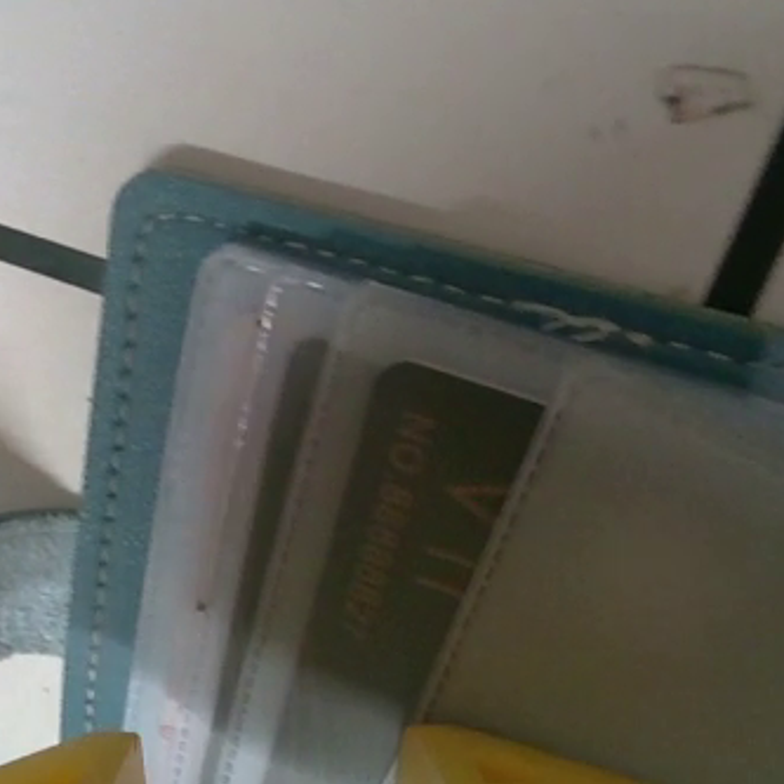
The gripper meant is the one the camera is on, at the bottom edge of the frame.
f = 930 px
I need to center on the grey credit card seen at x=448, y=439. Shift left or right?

right

